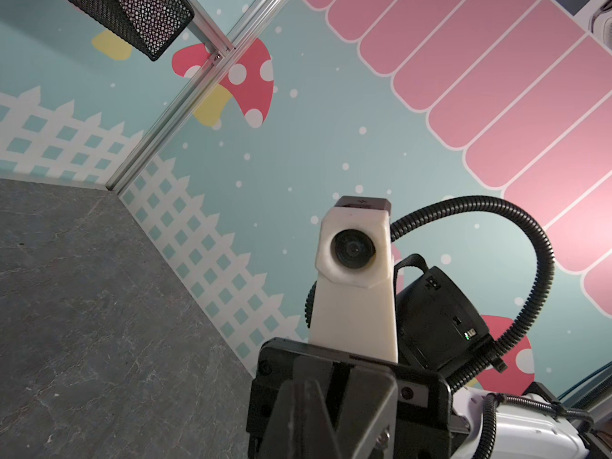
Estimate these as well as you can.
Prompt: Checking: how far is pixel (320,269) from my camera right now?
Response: It's 15.0 cm away.

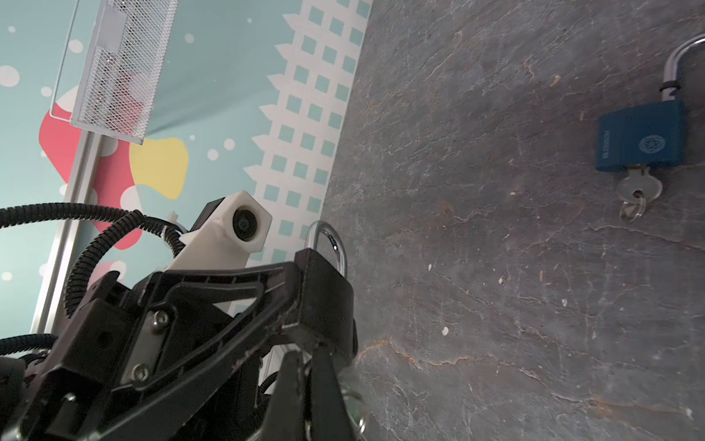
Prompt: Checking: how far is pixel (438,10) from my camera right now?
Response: It's 41.9 cm away.

